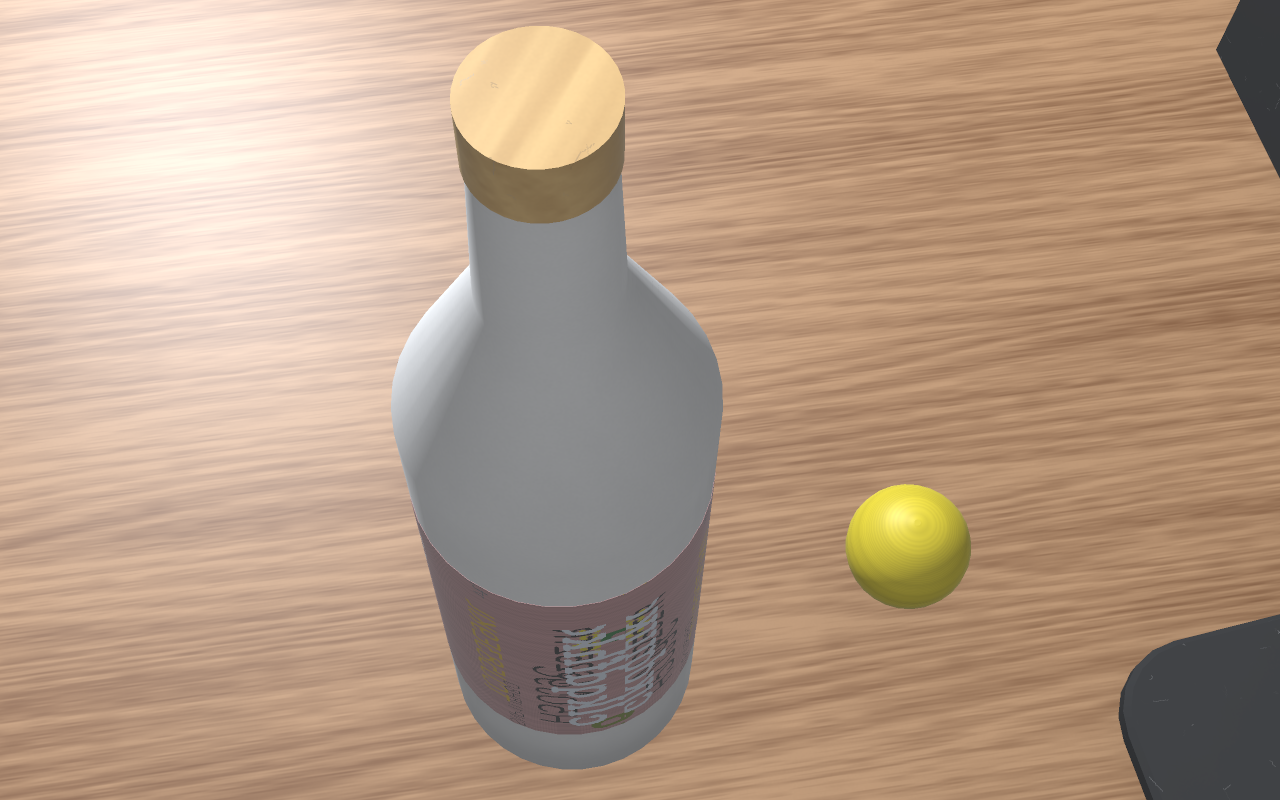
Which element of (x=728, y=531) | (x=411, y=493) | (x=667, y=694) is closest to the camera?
(x=411, y=493)

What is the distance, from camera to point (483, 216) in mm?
320

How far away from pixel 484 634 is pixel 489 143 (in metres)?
0.19

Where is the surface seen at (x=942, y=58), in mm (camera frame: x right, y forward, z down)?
(116, 681, -131)

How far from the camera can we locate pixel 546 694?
0.49 meters

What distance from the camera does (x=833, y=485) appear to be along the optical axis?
601mm

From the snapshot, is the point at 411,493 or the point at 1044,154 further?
the point at 1044,154

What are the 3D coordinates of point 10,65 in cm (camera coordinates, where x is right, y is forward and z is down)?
(-23.9, 67.4, -12.7)

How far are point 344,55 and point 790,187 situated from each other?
0.583ft

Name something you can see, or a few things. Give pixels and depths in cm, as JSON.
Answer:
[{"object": "ball", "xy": [908, 546], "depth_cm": 55.0}]

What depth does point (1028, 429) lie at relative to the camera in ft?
2.00

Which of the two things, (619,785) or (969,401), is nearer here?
(619,785)

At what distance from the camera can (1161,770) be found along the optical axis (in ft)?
1.80

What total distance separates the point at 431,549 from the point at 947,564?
18.9cm

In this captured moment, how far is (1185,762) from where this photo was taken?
550 millimetres

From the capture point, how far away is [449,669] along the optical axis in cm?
57.1

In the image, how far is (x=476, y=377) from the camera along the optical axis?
36.5 cm

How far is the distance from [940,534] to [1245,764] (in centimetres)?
11.8
